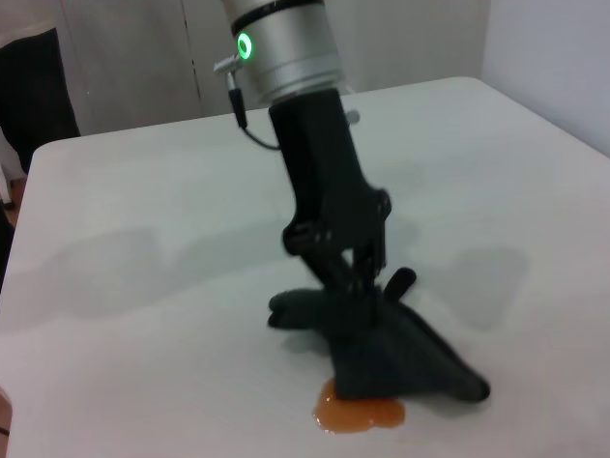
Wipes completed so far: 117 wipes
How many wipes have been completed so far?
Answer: 117 wipes
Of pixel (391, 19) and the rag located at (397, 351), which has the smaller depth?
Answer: the rag located at (397, 351)
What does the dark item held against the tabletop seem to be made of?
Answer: It seems to be made of soft fabric.
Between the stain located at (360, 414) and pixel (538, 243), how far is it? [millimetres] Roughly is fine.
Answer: approx. 237 millimetres
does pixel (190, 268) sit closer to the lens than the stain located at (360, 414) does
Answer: no
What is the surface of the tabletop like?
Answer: Plain, smooth and white
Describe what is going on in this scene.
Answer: A robot arm with a black gripper is holding a dark cloth down on a white table. The cloth is touching a small orange-brown puddle, as if to wipe it up. Pale panels stand behind the table.
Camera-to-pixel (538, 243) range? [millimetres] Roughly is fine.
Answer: approx. 497 millimetres
